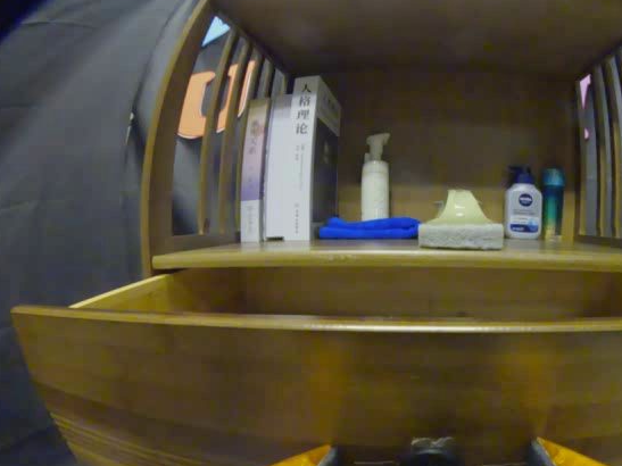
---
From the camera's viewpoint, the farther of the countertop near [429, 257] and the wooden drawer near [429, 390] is the countertop.
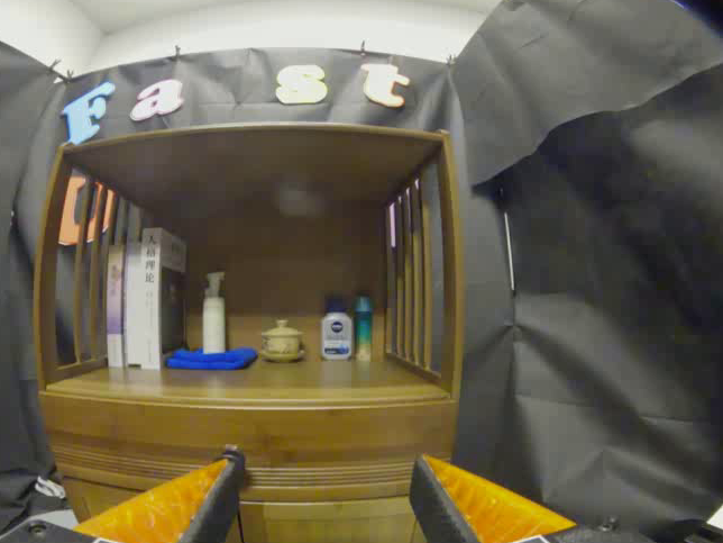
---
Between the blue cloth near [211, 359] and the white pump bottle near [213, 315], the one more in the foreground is the blue cloth.
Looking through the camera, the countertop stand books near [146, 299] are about 0.52 m away.
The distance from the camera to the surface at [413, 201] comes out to 0.58 m.
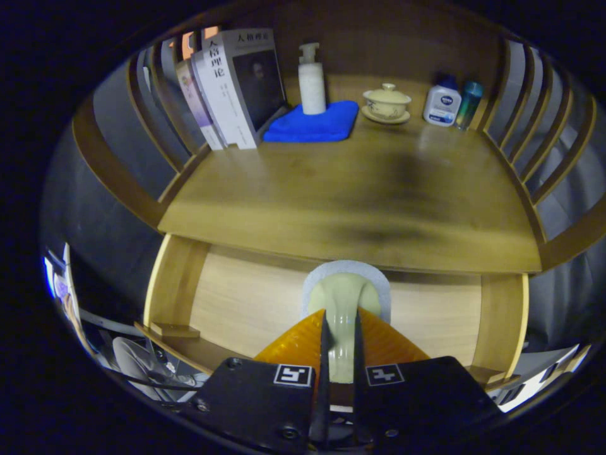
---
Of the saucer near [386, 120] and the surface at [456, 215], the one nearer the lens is the surface at [456, 215].
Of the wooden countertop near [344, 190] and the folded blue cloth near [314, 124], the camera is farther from the folded blue cloth.
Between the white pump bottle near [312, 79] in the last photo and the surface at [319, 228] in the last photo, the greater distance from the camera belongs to the white pump bottle near [312, 79] in the last photo.
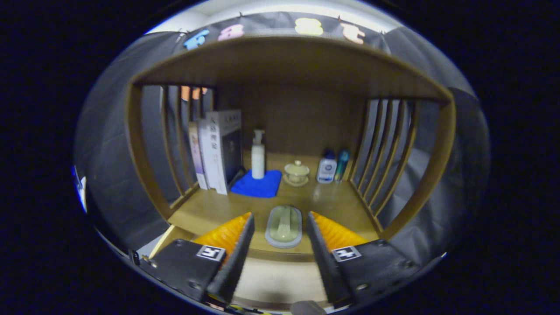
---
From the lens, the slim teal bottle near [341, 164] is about 0.47 m away.
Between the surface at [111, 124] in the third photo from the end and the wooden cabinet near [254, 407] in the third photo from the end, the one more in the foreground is the wooden cabinet near [254, 407] in the third photo from the end.
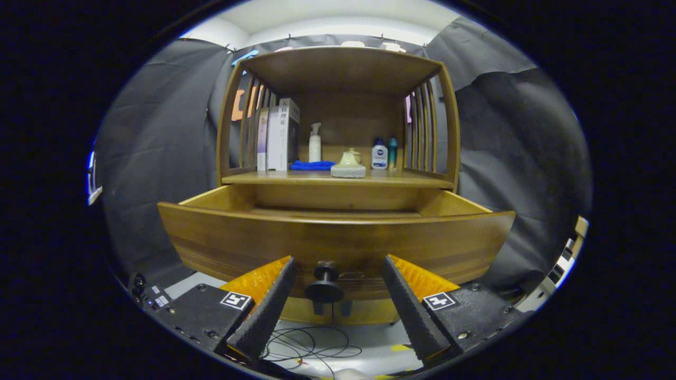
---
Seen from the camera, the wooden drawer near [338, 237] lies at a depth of 0.14 m.
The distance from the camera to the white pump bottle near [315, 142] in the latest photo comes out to 0.59 m.
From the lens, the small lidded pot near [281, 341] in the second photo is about 0.64 m away.
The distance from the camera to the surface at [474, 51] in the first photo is 0.50 m.
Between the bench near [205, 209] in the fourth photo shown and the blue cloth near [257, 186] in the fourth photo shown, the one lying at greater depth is the blue cloth.
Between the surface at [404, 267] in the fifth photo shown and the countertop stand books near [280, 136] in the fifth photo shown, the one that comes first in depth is the surface at [404, 267] in the fifth photo shown.
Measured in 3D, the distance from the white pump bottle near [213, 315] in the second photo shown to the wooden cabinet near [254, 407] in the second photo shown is 0.35 m.
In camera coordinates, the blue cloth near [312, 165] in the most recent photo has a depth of 0.51 m.
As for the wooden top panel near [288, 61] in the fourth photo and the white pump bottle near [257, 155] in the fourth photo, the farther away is the white pump bottle.
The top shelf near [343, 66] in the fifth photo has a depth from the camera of 0.36 m.
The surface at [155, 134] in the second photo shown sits 0.39 m from the camera.
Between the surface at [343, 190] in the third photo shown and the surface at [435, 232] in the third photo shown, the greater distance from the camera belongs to the surface at [343, 190] in the third photo shown.
